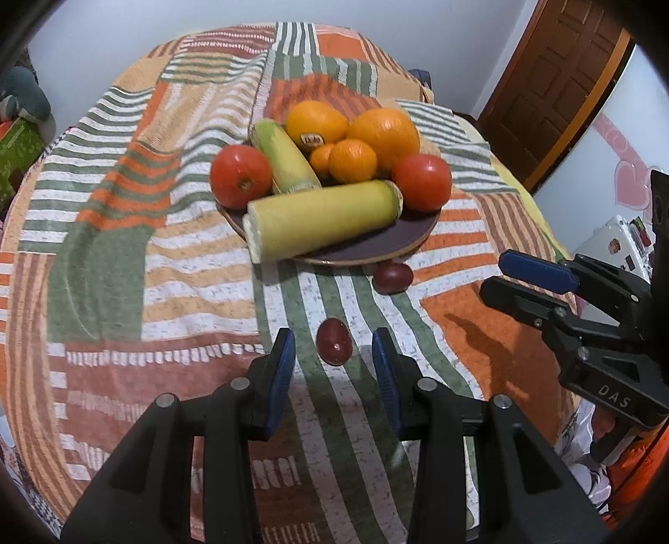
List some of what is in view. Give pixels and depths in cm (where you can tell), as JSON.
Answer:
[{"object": "dark plate", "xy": [376, 247], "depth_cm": 17.2}, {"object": "wooden door", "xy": [556, 84]}]

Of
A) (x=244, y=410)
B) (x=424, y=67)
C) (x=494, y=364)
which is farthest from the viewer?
(x=424, y=67)

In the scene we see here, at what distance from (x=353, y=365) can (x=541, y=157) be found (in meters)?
2.06

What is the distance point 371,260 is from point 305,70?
1.268 ft

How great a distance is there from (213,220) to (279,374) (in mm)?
135

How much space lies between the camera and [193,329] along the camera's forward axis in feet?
0.43

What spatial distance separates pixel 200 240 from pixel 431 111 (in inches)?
15.55

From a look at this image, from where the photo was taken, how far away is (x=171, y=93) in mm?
265

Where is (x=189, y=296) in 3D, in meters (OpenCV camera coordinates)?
(-0.089, 0.016, 0.137)

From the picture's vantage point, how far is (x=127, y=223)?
16.1cm

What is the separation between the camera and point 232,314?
14.4 cm

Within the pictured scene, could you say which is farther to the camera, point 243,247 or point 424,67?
point 424,67

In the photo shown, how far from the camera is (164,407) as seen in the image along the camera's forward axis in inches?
2.28

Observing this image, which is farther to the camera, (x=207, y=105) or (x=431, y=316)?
(x=207, y=105)

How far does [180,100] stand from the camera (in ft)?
0.83

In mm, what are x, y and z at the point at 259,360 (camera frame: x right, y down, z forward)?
(-29, 35, 92)

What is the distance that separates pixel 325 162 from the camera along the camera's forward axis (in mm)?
190

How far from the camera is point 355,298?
0.17m
